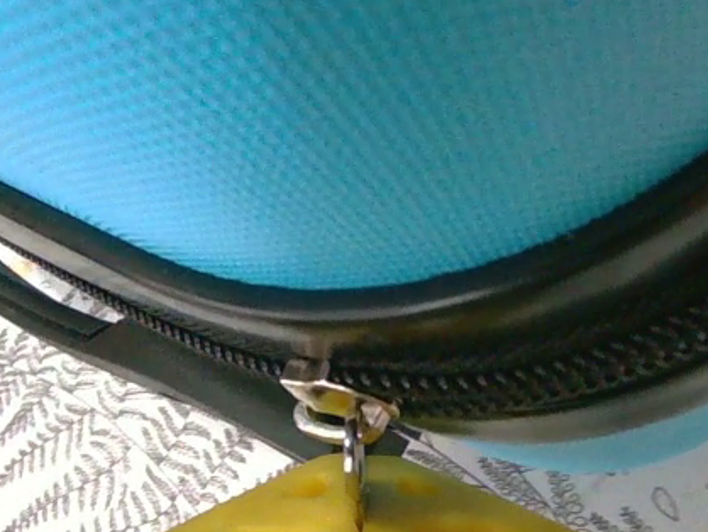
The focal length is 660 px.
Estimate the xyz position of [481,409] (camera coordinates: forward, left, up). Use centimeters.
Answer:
(7.7, -1.5, -1.6)

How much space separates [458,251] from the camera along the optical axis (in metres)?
0.070

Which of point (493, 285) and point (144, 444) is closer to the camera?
point (493, 285)

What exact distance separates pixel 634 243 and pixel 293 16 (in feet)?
0.136

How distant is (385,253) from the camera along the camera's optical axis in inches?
2.77

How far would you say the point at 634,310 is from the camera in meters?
0.072

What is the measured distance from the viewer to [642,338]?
72mm

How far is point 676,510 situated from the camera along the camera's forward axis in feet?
0.461

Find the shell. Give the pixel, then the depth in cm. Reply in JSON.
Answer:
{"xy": [348, 36], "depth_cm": 5.2}

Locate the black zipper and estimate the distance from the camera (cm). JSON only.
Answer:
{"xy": [619, 341], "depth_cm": 7.3}

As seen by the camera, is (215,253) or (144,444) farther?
(144,444)

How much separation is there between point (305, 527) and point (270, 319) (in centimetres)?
2.3

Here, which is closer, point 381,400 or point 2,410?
point 381,400

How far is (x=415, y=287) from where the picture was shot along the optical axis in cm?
7.3

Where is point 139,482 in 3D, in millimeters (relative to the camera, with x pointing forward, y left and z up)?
(198, 64, -64)

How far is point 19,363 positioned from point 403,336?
213 mm

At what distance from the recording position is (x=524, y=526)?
0.072 meters

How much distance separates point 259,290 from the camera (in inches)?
3.08

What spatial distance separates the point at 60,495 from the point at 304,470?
15.5cm
